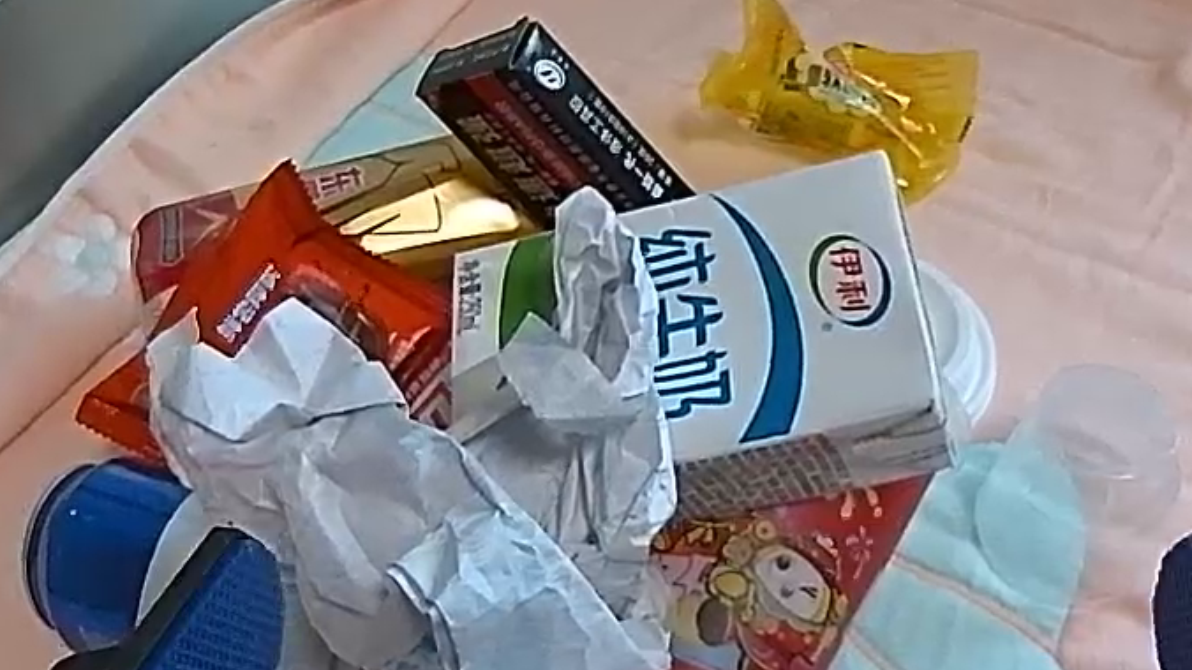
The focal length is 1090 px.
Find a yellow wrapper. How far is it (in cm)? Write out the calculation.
Location: (834, 99)
Edges: (739, 38), (965, 139)
Apparent size = √((965 - 739)² + (139 - 38)²) = 248 px
Actual size ≈ 10.2 cm
Depth = focal length · actual size / apparent size = 1090 · 10.2 / 248 = 44.8 cm
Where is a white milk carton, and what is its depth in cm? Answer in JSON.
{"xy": [748, 328], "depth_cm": 22.7}
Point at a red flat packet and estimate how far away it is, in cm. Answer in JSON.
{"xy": [762, 628], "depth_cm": 23.9}
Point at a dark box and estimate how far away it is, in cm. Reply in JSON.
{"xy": [543, 117], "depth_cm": 30.6}
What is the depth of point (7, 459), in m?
0.334
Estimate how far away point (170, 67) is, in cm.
45.9
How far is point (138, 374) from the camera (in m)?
0.285
